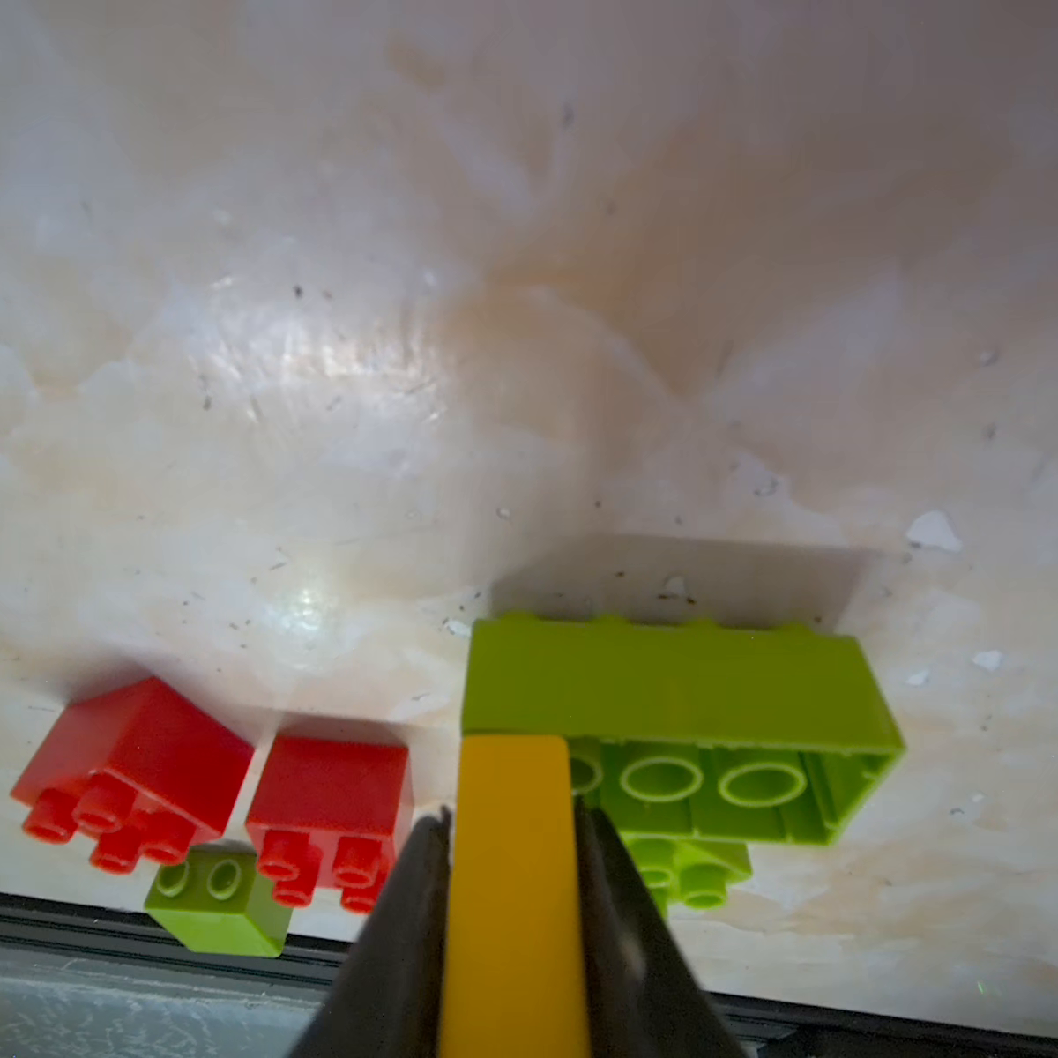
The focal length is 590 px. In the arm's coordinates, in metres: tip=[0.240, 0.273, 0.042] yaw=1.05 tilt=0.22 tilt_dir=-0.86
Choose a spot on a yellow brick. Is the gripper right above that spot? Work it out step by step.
Yellow brick: pixel (511, 926)
Going straight down, the gripper lands at: (524, 681)
Gap right in the image ≈ 0.001 m
Gap up in the image ≈ 0.020 m (as if seen from straight overhead; perspective puts the point's pixel below the landing spot)
Image right, in the arm's axes = (cos(yaw), sin(yaw)) = (cos(1.05), sin(1.05)) = (0.498, 0.867)
Image up, in the arm's axes = (-sin(yaw), cos(yaw)) = (-0.867, 0.498)
Move = gap right × image right + gap up × image up = 0.001 × (0.498, 0.867) + 0.020 × (-0.867, 0.498) = (-0.017, 0.011) m
New position = tip + move = (0.240, 0.273) + (-0.017, 0.011) = (0.223, 0.284) m
Length of the move = √((-0.017)² + 0.011²) = 0.02025 m
Lined up (within 0.02 m)? 0.02025 ≥ 0.02, so no
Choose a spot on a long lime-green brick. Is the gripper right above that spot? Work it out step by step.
Long lime-green brick: pixel (672, 687)
Going straight down, the gripper lands at: (524, 681)
Gap right in the image ≈ 0.023 m
Gap up in the image ≈ 0.021 m
Image right, in the arm's axes = (cos(yaw), sin(yaw)) = (cos(1.05), sin(1.05)) = (0.498, 0.867)
Image up, in the arm's axes = (-sin(yaw), cos(yaw)) = (-0.867, 0.498)
Move = gap right × image right + gap up × image up = 0.023 × (0.498, 0.867) + 0.021 × (-0.867, 0.498) = (-0.007, 0.030) m
New position = tip + move = (0.240, 0.273) + (-0.007, 0.030) = (0.233, 0.303) m
Length of the move = √((-0.007)² + 0.030²) = 0.031 m
Lined up (within 0.02 m)? 0.031 ≥ 0.02, so no
